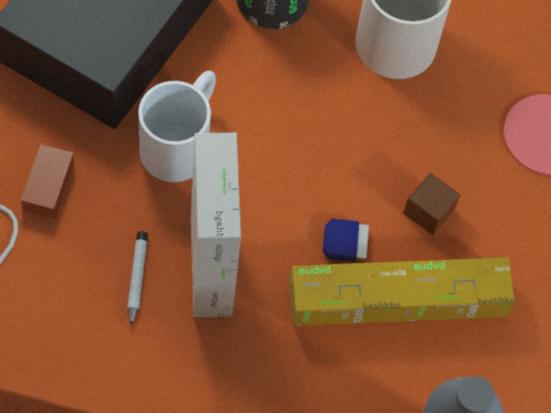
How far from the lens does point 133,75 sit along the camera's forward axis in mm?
1658

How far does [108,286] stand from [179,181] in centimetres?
12.8

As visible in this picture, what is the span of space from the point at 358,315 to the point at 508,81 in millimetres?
309

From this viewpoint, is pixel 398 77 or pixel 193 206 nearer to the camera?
pixel 193 206

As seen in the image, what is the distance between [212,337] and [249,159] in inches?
7.42

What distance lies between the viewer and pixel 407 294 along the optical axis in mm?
1603

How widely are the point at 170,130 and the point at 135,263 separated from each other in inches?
5.81

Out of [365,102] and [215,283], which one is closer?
[215,283]

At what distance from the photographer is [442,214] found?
64.63 inches

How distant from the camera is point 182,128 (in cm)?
169.9

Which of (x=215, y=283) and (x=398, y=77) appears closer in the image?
(x=215, y=283)

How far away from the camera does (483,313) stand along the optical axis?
162.8cm

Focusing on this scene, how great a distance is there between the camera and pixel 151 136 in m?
1.608

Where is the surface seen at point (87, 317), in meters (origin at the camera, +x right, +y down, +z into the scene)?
(-0.175, 0.103, 1.615)

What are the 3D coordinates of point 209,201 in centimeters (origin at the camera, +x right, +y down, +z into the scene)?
(-5.6, -0.4, 147.0)

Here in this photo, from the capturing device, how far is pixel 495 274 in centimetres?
161.7

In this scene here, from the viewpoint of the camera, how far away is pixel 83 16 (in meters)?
1.660
